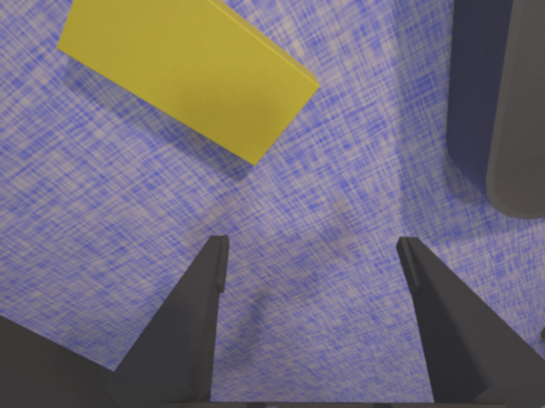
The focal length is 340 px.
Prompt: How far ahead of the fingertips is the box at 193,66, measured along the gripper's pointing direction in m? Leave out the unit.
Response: 0.088

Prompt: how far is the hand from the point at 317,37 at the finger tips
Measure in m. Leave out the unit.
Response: 0.123

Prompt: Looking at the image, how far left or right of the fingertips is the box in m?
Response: 0.059 to the left

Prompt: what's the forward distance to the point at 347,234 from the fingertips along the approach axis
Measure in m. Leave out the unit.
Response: 0.099

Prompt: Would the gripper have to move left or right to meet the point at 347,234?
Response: right

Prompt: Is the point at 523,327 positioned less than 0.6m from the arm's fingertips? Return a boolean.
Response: True

